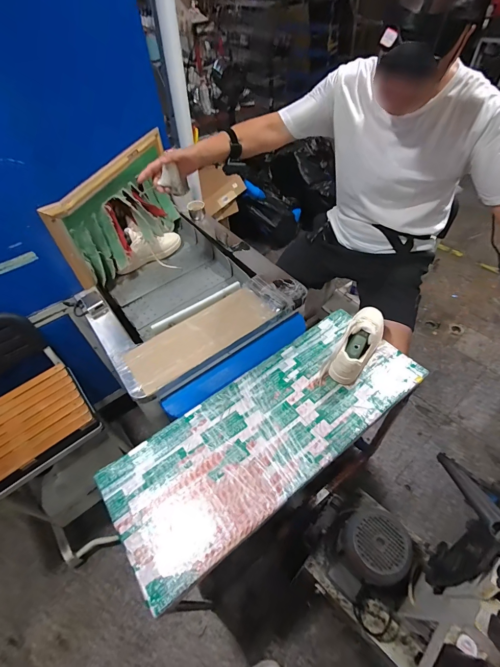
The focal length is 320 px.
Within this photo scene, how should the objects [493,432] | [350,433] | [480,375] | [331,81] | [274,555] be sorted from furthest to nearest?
[480,375]
[493,432]
[274,555]
[331,81]
[350,433]

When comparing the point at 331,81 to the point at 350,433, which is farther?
the point at 331,81

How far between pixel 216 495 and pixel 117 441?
0.739 m

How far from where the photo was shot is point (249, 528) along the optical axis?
673 millimetres

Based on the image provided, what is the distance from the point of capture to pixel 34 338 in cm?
102.9

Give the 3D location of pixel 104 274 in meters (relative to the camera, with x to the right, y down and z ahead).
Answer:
(-0.494, -0.202, 1.098)

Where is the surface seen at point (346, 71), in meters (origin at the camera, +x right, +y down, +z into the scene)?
(0.263, -0.713, 0.878)

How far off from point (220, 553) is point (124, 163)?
114.4cm

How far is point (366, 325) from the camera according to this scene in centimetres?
82.5

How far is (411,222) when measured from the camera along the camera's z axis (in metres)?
1.009

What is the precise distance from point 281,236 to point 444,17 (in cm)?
175.7

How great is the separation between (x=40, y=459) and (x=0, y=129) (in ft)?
3.041

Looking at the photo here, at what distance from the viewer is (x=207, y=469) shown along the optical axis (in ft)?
2.471

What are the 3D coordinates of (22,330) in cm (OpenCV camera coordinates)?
(-70.1, -0.9, 99.2)

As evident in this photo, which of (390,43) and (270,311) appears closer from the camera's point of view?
(390,43)

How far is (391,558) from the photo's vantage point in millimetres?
811

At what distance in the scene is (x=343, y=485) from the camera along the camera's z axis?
1.325 meters

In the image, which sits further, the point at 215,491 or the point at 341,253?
the point at 341,253

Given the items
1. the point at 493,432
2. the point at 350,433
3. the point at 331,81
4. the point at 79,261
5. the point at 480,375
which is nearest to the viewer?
the point at 350,433

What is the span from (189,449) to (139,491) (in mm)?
139

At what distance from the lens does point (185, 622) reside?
1108 mm

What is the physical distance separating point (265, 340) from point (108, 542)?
1.019 metres

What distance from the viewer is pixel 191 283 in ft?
3.754
